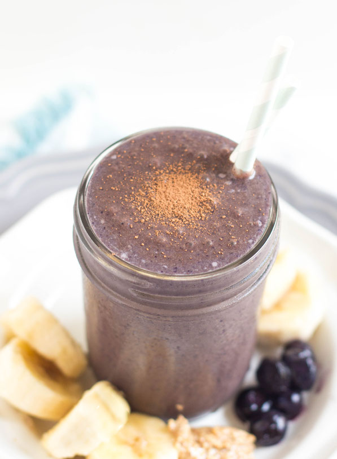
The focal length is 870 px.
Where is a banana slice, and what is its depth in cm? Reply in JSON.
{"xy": [292, 314], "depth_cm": 37.7}
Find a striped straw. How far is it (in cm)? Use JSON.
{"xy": [262, 105], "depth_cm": 29.3}
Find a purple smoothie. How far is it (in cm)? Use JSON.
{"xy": [173, 268], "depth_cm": 29.2}
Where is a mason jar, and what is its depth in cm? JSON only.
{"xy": [170, 320], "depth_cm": 30.3}
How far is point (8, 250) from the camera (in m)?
0.392
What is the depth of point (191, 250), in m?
0.296
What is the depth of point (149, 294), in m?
0.295
